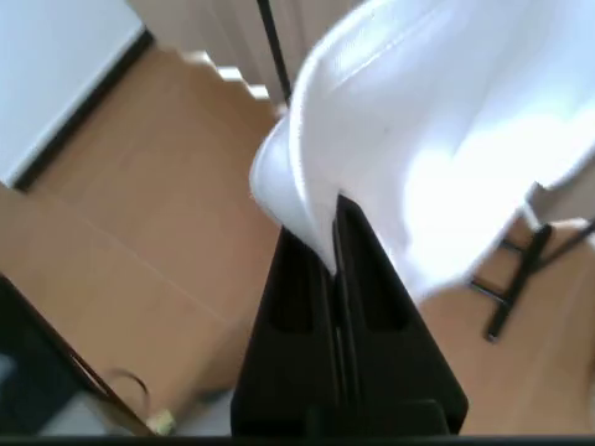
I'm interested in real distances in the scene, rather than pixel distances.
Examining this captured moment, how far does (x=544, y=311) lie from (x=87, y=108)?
6.131 ft

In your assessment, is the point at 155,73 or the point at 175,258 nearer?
the point at 175,258

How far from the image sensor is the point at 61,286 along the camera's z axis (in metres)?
1.485

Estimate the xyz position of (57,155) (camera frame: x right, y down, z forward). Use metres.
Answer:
(-1.035, -0.292, 1.729)

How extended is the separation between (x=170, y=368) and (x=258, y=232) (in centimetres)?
53.3

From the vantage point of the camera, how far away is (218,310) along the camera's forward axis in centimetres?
135.0

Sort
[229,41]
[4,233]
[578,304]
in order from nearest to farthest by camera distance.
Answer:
[578,304]
[229,41]
[4,233]

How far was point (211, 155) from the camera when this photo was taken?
1588 millimetres

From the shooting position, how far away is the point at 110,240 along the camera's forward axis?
151.9cm

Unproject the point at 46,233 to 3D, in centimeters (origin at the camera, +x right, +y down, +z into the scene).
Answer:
(-99.4, 4.2, 158.7)

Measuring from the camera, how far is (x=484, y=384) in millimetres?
1138

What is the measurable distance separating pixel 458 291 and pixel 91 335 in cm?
123.2

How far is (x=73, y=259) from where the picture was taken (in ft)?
4.989

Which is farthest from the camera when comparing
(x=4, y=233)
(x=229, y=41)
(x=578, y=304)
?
(x=4, y=233)

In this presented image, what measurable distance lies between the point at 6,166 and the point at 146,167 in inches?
20.08

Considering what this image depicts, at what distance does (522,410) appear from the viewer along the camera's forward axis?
1097 mm

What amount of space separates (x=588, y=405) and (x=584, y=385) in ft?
0.161

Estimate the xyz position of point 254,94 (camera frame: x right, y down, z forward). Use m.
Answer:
(-0.174, -0.527, 1.661)

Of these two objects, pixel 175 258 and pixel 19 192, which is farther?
pixel 19 192

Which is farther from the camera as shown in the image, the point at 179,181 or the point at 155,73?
the point at 155,73

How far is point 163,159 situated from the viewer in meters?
1.619

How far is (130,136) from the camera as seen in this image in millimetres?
1696

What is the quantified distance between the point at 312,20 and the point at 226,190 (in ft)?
2.266
